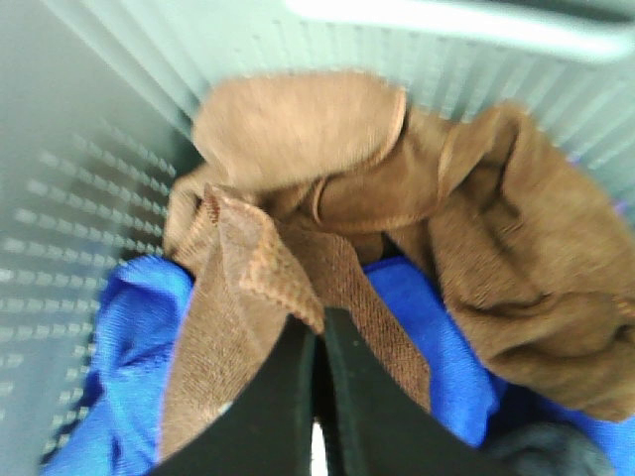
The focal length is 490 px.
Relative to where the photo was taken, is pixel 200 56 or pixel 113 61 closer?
pixel 113 61

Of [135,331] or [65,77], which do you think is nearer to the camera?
[65,77]

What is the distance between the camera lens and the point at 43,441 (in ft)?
0.669

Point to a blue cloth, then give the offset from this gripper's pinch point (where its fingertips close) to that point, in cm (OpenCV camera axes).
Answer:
(130, 327), offset (-8.0, 1.7, 9.3)

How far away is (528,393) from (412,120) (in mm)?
134

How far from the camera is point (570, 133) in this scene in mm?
212

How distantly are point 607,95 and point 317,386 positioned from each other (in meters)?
0.156

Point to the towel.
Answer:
(247, 269)

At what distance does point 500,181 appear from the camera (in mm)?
223

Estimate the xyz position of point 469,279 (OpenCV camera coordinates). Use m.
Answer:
(0.067, 0.027, 0.213)

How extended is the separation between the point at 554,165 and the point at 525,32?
75mm

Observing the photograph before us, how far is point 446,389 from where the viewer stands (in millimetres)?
213

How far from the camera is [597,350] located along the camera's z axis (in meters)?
0.198

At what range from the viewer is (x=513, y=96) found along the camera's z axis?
0.201m

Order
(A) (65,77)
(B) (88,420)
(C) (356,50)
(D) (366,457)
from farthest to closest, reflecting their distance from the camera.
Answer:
(B) (88,420)
(C) (356,50)
(A) (65,77)
(D) (366,457)

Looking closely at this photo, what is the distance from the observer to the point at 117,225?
0.713 feet

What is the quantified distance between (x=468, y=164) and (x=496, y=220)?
31 millimetres

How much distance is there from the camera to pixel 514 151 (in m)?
0.211

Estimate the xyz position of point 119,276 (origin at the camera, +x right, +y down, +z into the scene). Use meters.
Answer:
(-0.090, 0.027, 0.225)
